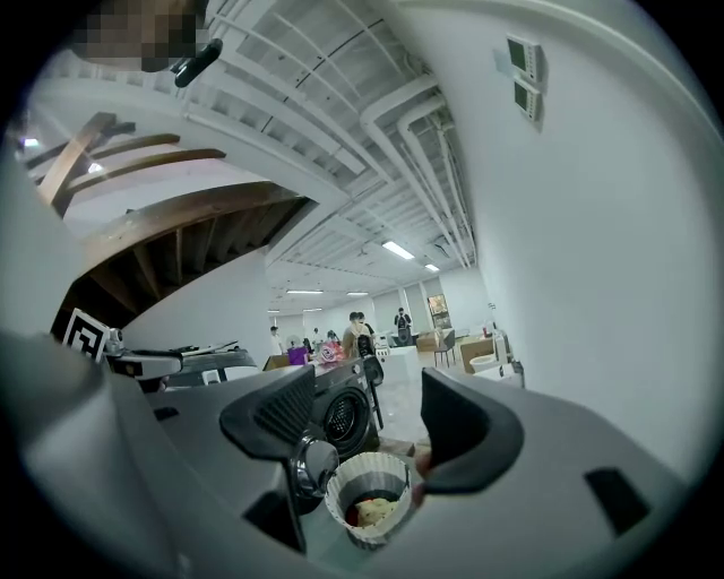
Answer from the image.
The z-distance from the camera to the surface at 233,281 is one hundred eighty-six centimetres.
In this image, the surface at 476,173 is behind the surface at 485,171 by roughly twenty-one centimetres.
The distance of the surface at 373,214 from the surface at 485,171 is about one hundred thirty-seven centimetres.
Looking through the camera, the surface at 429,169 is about one hundred twenty-one centimetres away.
